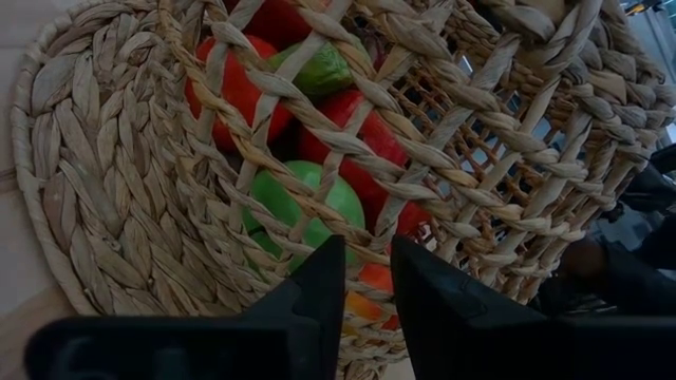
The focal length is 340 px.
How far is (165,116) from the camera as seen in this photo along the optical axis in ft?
0.55

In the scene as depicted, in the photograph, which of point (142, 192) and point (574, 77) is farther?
point (142, 192)

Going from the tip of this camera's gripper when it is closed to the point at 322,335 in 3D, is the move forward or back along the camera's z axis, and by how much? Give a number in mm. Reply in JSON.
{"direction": "back", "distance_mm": 50}

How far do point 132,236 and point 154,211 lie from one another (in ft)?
0.07

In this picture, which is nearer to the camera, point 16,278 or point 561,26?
point 561,26

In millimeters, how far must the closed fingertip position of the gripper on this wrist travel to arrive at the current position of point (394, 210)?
18

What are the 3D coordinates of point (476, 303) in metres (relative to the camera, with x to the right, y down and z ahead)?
(0.026, 0.021, 0.064)

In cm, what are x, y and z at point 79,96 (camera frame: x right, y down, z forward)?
(-15.3, -5.7, 19.9)

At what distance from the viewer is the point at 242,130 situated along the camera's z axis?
126mm

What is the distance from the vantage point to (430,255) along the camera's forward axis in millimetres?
89

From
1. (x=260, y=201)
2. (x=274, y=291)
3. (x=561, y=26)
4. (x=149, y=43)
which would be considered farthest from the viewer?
(x=149, y=43)

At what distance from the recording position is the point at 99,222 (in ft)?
0.59

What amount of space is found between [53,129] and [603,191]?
27.2cm

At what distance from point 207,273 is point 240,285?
0.120 ft

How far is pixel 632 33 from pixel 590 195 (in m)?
0.06

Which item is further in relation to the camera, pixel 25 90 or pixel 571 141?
pixel 25 90

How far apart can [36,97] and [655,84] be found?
0.943 feet

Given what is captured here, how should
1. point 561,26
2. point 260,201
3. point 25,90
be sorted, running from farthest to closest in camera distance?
point 25,90 → point 260,201 → point 561,26

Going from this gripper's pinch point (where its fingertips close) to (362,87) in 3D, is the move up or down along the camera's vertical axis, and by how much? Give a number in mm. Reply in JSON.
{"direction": "up", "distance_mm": 53}

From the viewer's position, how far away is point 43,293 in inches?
6.08

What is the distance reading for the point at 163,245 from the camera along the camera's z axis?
0.658ft

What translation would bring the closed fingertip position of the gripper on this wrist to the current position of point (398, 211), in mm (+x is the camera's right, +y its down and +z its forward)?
(10, -13, 10)

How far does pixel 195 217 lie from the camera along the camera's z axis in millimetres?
191

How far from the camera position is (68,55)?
0.20 metres

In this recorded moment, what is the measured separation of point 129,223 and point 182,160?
6.0 cm

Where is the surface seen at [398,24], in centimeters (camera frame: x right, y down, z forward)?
(1.7, -5.0, 10.0)

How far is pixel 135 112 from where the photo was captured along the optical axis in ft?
0.75
